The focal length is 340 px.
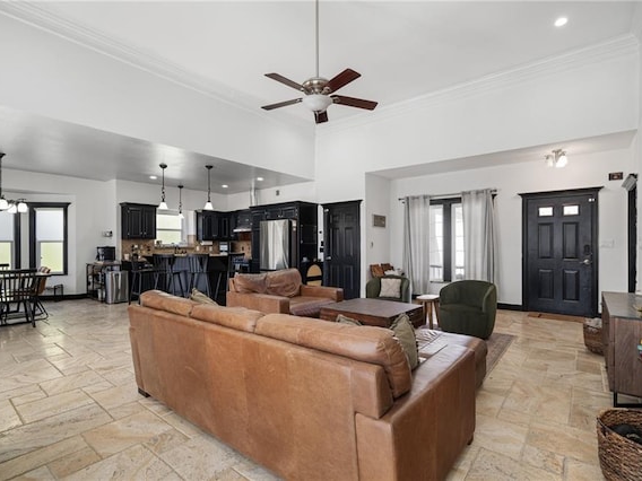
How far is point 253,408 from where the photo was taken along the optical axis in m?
1.86

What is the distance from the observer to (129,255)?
28.5 ft

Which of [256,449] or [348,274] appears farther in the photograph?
[348,274]

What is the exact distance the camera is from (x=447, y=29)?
14.0ft

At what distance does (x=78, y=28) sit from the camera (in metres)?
4.21

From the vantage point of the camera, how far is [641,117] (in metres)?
4.25

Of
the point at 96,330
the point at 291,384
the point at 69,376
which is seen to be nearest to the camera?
the point at 291,384

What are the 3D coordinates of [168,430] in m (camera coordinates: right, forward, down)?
(-1.06, 2.43, 1.33)

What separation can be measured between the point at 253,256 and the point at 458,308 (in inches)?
214

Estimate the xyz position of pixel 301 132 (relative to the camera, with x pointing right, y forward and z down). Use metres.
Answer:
(-0.43, 7.66, -2.40)

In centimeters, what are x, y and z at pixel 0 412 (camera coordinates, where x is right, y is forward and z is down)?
(-253, 279, 136)

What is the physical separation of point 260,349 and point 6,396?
2855 millimetres

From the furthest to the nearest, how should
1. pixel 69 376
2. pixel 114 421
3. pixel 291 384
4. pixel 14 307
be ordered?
pixel 14 307 > pixel 69 376 > pixel 114 421 > pixel 291 384

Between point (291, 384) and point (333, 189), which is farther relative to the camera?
point (333, 189)

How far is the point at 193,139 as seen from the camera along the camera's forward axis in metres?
5.64

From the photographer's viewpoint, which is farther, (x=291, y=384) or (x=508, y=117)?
(x=508, y=117)

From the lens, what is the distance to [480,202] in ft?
21.4

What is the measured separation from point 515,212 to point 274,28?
5.12 m

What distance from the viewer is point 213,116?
5943 millimetres

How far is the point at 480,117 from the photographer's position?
5.64 m

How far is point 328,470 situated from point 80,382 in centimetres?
296

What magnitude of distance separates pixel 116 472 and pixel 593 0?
6.09 metres

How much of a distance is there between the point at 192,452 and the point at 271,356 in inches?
40.9
